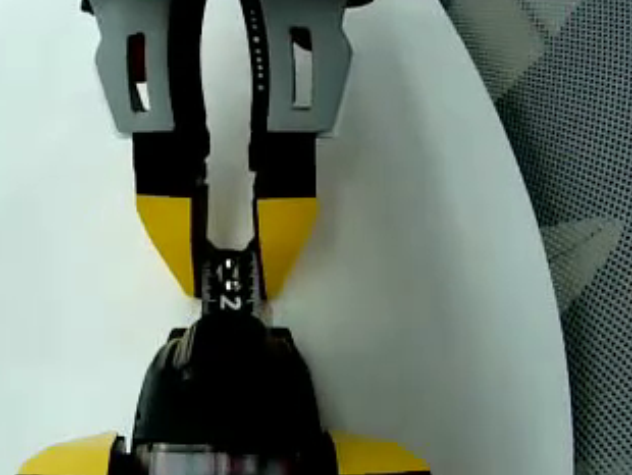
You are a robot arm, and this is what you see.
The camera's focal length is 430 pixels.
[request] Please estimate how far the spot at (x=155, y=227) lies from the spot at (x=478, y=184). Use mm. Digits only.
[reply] 155
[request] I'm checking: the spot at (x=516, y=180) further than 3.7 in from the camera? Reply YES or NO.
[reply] YES.
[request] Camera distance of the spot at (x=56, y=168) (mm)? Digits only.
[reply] 192
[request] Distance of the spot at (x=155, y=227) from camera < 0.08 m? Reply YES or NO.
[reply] NO.
